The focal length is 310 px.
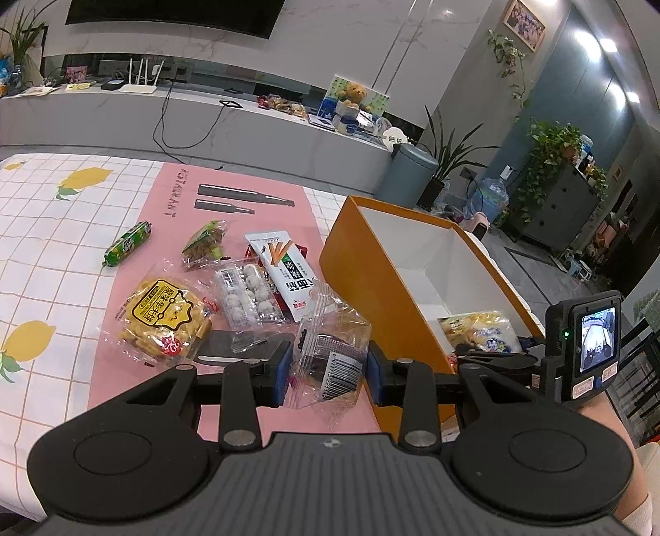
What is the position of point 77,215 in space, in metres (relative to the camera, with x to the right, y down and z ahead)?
(-0.360, -0.087, 0.316)

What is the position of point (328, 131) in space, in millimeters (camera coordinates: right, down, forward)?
(-24, -759, 1487)

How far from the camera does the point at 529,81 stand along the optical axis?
65.89 inches

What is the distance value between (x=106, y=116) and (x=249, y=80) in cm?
80.8

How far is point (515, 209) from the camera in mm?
2422

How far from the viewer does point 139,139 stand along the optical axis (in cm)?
120.4

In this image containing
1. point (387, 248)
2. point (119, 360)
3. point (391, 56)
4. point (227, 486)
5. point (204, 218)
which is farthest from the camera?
point (391, 56)

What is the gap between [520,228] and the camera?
2428mm

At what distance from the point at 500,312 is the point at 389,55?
1724 millimetres

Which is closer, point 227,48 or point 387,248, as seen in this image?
point 387,248

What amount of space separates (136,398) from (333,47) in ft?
6.02

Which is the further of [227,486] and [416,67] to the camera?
[416,67]

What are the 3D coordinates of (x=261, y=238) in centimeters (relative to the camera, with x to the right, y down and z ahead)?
(-8.9, -4.7, 37.7)

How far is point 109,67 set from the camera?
102.7 centimetres

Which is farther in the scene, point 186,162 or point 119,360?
point 186,162

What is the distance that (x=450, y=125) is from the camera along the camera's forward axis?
1.88 m

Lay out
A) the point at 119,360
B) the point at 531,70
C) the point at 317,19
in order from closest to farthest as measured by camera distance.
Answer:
1. the point at 119,360
2. the point at 317,19
3. the point at 531,70

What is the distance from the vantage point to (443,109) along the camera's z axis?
1785mm

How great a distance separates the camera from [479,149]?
2.04 meters

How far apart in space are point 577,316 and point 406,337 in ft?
0.50

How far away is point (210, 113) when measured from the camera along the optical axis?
4.089 feet

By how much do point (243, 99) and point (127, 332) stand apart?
1.61m

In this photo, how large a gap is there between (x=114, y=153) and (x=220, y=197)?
48.58 inches
